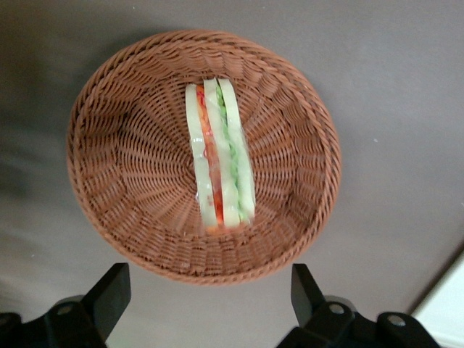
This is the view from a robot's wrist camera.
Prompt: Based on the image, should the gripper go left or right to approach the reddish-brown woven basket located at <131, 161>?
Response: left

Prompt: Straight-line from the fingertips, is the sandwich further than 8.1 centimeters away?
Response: yes

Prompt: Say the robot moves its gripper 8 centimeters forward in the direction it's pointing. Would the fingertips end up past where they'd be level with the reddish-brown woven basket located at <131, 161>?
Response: no

